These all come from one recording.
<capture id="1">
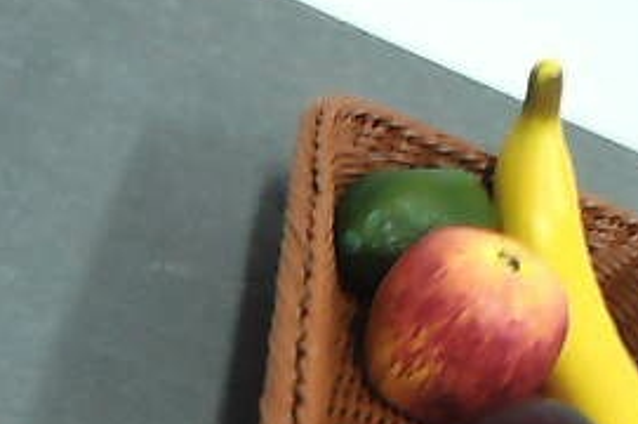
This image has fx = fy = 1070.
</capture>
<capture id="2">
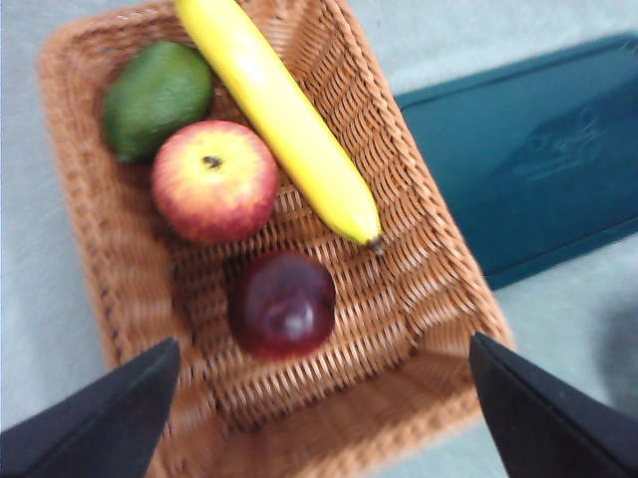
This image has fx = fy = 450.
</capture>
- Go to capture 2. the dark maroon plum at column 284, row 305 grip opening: 5.8 centimeters
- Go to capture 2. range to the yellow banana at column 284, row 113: 28.1 centimeters
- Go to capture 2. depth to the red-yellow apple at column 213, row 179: 23.9 centimeters
